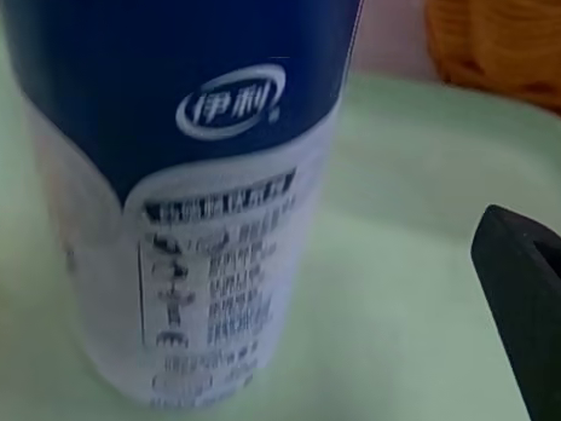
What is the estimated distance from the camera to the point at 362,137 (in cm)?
24.6

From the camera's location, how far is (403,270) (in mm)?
223

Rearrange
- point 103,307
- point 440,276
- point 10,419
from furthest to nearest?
1. point 440,276
2. point 10,419
3. point 103,307

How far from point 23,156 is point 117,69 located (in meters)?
0.147

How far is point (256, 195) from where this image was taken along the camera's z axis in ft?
0.383

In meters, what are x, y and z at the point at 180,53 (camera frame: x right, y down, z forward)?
(-0.012, -0.018, 0.091)

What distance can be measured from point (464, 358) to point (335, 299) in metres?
0.035

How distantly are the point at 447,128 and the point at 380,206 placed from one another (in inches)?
1.32

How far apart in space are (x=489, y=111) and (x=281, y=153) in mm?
146

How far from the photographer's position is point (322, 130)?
117 millimetres

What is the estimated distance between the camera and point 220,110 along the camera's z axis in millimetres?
99

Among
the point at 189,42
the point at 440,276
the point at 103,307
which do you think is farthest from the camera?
the point at 440,276

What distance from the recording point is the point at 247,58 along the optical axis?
9.4cm

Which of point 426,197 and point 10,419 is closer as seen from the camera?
point 10,419

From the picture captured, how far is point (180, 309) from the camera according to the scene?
0.139 meters

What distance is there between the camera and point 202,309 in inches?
5.53

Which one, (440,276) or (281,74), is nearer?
(281,74)

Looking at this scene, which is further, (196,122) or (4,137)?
(4,137)

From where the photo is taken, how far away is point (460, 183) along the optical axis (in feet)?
0.790

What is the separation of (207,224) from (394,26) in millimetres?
171

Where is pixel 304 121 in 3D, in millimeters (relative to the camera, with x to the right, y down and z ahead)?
(3, -12, 110)

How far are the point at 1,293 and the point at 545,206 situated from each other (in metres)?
0.151

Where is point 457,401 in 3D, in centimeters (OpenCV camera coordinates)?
(4.2, 4.7, 20.4)
